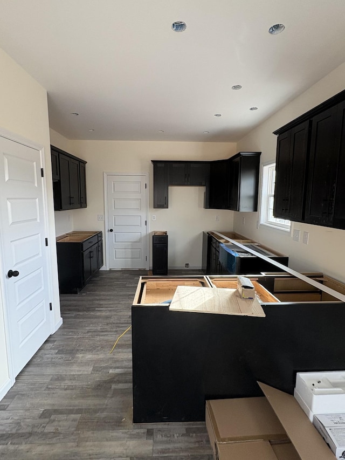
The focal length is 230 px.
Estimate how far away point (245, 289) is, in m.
1.635
